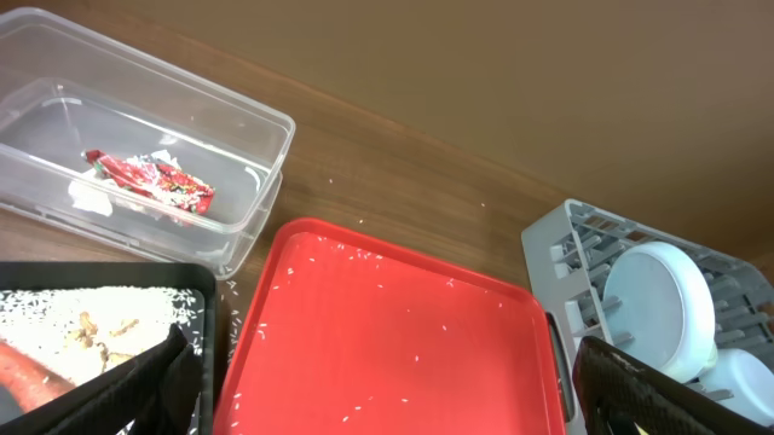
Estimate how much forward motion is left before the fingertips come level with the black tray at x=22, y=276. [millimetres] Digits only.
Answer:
217
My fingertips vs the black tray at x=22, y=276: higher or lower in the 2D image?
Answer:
lower
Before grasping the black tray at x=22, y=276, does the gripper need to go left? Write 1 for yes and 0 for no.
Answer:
1
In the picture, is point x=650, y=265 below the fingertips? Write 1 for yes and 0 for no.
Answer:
0
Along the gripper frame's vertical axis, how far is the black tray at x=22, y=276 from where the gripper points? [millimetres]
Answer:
down: 127
